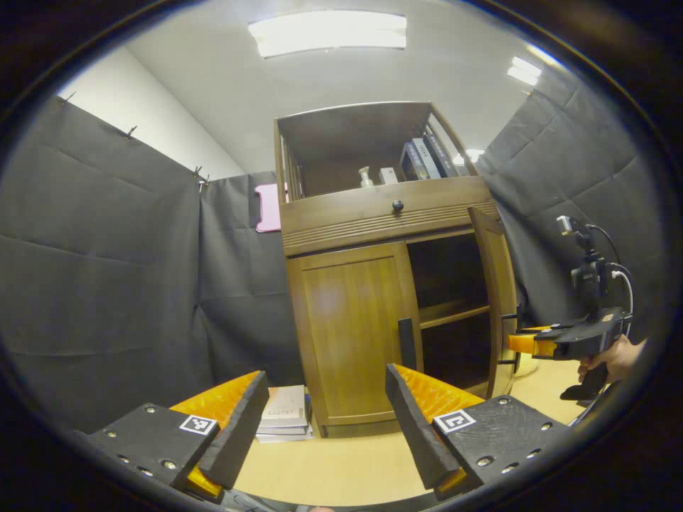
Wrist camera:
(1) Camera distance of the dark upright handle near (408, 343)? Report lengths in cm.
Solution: The camera is separated from the dark upright handle near (408, 343) by 45.9 centimetres.
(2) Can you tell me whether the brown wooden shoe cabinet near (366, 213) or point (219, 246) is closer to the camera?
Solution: Checking the brown wooden shoe cabinet near (366, 213) against point (219, 246), the one with less depth is the brown wooden shoe cabinet near (366, 213).
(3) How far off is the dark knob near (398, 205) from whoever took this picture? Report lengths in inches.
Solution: The dark knob near (398, 205) lies at roughly 20.3 inches from the camera.
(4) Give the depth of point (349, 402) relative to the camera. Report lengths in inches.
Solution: The camera sees point (349, 402) at a depth of 18.1 inches.
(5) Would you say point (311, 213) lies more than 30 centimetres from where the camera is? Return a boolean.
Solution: True
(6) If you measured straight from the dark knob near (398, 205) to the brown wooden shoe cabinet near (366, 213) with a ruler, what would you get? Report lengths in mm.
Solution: In the real scene, the dark knob near (398, 205) and the brown wooden shoe cabinet near (366, 213) are separated by 78 millimetres, point to point.
